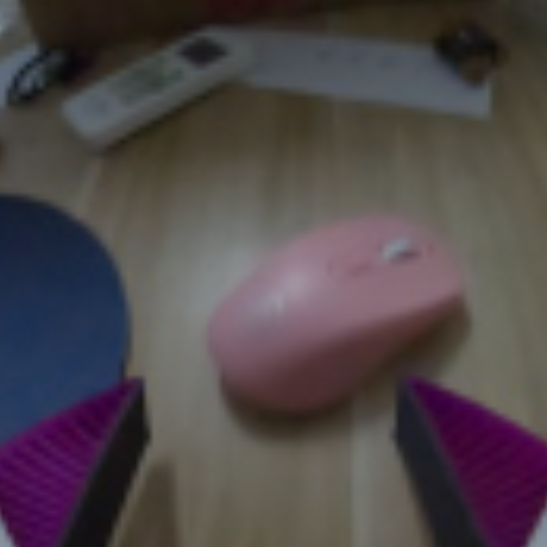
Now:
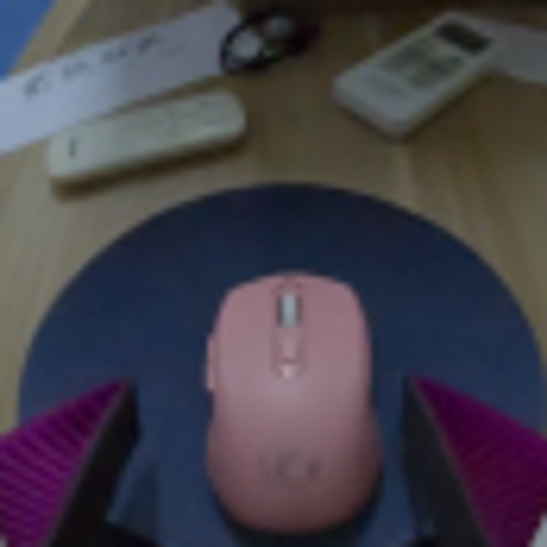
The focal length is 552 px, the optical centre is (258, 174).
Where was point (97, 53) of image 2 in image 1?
out of view
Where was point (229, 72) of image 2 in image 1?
[10, 103]
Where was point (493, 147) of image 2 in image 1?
[187, 155]
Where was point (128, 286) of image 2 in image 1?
out of view
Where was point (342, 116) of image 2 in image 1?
[71, 135]
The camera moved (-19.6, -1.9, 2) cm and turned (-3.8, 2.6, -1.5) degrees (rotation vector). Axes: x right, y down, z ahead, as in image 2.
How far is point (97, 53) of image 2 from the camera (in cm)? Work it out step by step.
In image 1: out of view, so can't triangulate
Depth by eye ≈ 41.4 cm
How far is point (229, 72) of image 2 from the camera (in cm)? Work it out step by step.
In image 1: (10, 103)
Lens distortion: too large to triangulate
Depth by eye ≈ 37.3 cm
